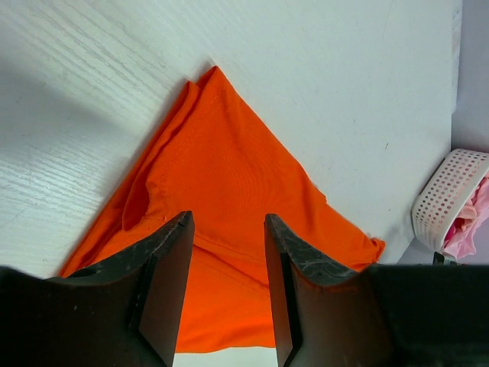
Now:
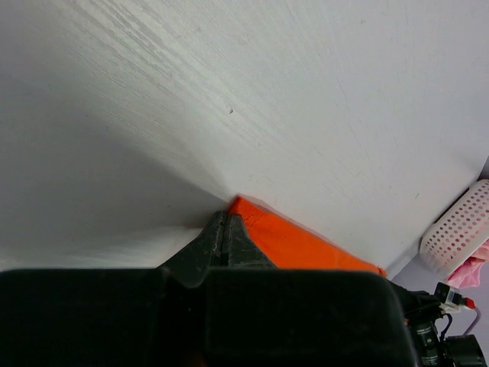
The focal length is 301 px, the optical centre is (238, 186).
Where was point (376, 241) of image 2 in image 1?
[359, 191]
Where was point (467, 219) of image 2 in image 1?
[448, 184]
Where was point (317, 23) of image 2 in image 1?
out of view
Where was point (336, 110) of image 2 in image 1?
[280, 13]
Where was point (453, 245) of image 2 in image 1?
[440, 209]
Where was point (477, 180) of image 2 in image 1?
[450, 150]
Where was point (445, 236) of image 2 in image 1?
[432, 203]
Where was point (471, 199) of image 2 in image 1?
[448, 166]
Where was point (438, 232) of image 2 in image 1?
[424, 201]
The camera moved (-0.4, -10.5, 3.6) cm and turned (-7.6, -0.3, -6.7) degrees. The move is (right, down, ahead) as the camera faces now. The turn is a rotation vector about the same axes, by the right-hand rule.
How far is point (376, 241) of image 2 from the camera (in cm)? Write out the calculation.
Same point in image 1: (359, 191)
Lens distortion: small
Without the rotation = (359, 191) rotated by (7.6, 0.3, 6.7) degrees = (362, 165)
Parallax in y = 165 − 241 = -76 px
Pixels from centre = 165 − 186 = -21 px
Depth = (focal length × move down − pixels from centre × move ahead) ÷ parallax = (301 × (-10.5) − (-21) × 3.6) ÷ (-76) = (-3160.5 − (-75.6)) ÷ (-76) = -3084.9 ÷ (-76) = 40.6 cm
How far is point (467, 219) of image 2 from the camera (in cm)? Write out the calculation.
Same point in image 1: (448, 184)
Lens distortion: small
Without the rotation = (448, 184) rotated by (7.6, 0.3, 6.7) degrees = (452, 169)
Parallax in y = 169 − 219 = -50 px
Pixels from centre = 169 − 186 = -17 px
Depth = (focal length × move down − pixels from centre × move ahead) ÷ parallax = (301 × (-10.5) − (-17) × 3.6) ÷ (-50) = (-3160.5 − (-61.2)) ÷ (-50) = -3099.3 ÷ (-50) = 62.0 cm
